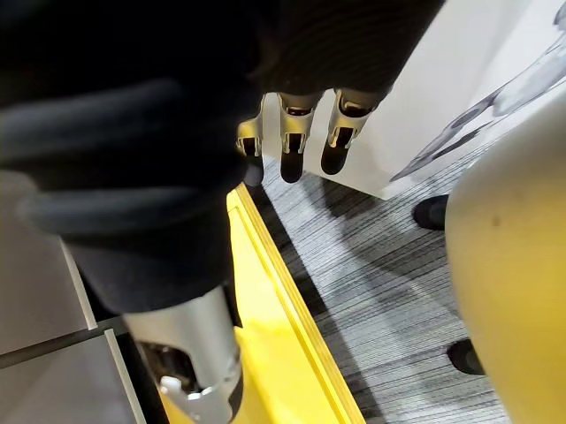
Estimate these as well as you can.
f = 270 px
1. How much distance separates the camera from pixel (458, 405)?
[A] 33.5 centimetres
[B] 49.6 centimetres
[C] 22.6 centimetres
B
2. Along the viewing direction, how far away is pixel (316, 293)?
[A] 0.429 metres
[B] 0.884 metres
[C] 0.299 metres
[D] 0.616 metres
D
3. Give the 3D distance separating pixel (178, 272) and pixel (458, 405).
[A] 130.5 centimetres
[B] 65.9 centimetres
B
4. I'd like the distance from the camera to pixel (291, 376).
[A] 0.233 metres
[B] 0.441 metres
B
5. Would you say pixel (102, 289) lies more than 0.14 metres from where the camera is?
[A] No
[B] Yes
A
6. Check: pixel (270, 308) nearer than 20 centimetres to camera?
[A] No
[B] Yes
A
